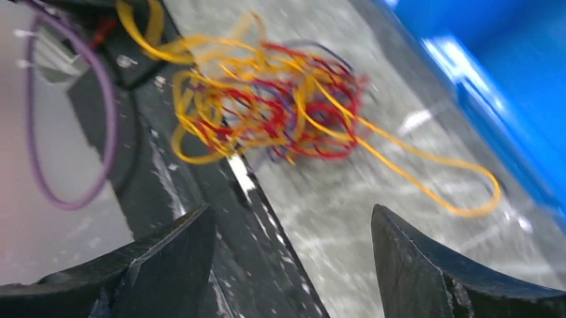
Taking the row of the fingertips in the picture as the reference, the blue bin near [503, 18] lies above it.
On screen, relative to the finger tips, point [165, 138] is higher.
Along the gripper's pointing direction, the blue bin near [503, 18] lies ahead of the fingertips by 0.12 meters.
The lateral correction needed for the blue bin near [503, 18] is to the right.
